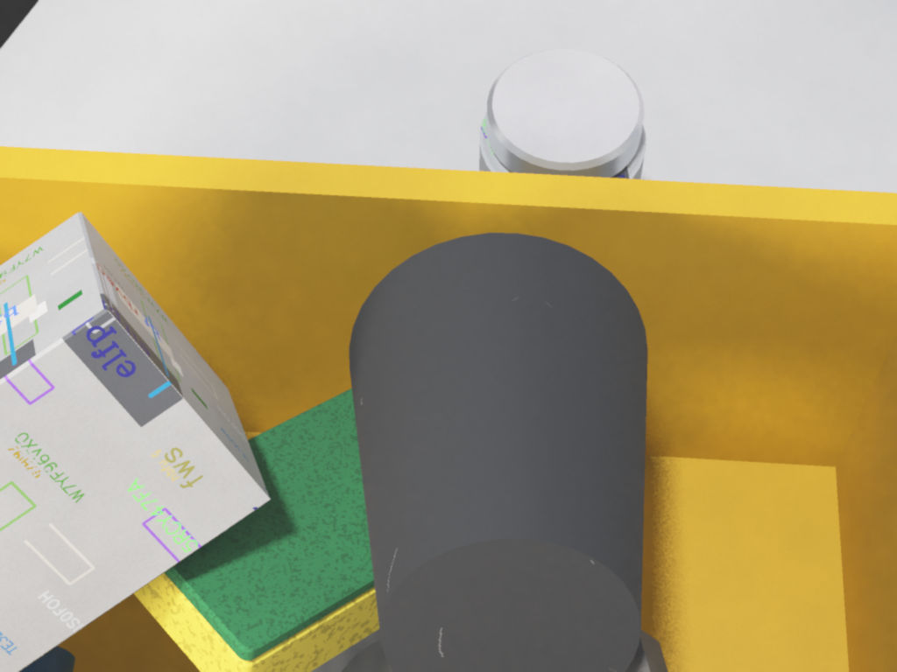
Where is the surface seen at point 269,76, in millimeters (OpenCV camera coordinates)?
(-86, -124, 739)

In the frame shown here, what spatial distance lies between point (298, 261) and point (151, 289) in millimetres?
59

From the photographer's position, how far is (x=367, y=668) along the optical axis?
57.9 centimetres

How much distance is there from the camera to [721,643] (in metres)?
0.587

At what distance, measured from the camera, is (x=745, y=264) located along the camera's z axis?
508 mm

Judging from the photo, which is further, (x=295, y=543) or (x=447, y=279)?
(x=295, y=543)

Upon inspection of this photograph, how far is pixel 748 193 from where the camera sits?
490mm

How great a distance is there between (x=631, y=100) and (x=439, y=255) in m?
0.158

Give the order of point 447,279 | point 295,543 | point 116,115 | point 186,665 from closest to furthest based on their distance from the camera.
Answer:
point 447,279 < point 295,543 < point 186,665 < point 116,115

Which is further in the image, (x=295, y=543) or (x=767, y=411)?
(x=767, y=411)

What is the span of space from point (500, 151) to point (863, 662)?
0.227 metres

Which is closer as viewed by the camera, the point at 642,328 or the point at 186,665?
the point at 642,328

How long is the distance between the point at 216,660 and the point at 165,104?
0.353 m

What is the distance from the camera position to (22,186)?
1.638ft

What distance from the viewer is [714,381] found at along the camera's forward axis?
57.4cm

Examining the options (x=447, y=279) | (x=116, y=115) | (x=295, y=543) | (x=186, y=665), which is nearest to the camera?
(x=447, y=279)

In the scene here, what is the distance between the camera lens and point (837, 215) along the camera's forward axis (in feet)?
1.593

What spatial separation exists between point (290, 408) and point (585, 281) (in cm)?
20.8

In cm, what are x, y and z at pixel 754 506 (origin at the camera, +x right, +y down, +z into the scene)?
(12.2, 6.8, 61.7)

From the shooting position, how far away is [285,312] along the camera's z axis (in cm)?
55.4

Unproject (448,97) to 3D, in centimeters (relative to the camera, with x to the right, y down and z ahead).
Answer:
(0.0, -11.3, 73.1)

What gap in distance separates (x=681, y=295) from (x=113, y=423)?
21.0cm

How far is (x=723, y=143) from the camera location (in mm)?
716
